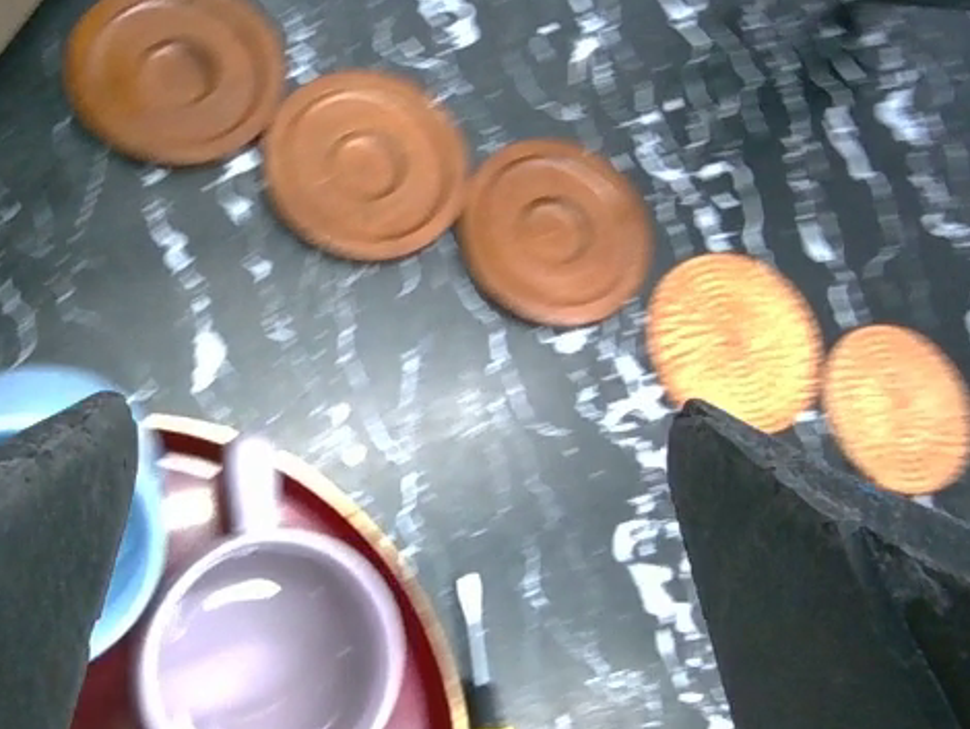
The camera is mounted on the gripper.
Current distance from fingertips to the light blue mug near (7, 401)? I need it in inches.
8.8
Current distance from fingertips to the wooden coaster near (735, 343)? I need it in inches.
15.7
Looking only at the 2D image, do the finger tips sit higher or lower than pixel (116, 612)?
higher
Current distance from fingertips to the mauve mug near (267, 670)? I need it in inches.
10.7
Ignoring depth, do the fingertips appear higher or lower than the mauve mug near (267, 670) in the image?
higher
